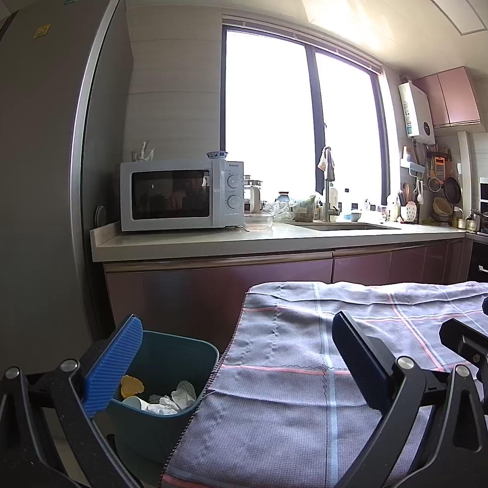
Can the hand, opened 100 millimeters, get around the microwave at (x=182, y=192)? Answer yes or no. No
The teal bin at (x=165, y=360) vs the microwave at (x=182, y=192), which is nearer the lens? teal bin
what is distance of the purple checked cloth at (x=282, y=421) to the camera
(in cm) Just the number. 17.0
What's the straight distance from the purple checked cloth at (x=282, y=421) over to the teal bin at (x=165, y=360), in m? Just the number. 0.299
